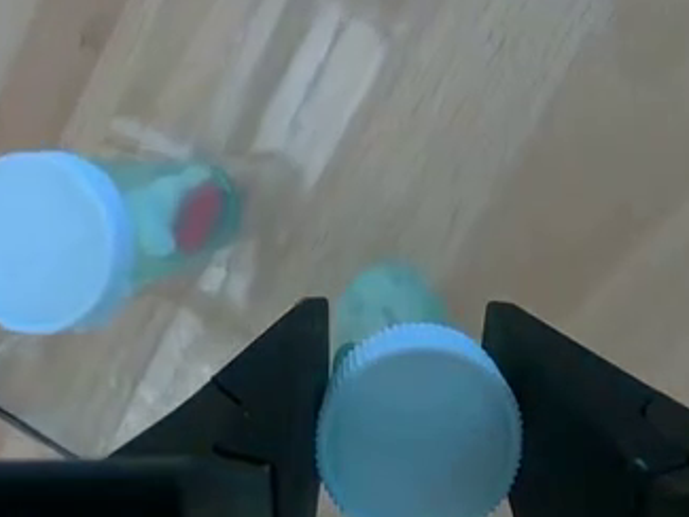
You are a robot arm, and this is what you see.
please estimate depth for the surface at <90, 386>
7 inches

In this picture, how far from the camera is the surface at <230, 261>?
6 inches

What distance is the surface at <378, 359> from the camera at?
3 inches

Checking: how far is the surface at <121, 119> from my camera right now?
6 inches

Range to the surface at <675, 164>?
6 inches

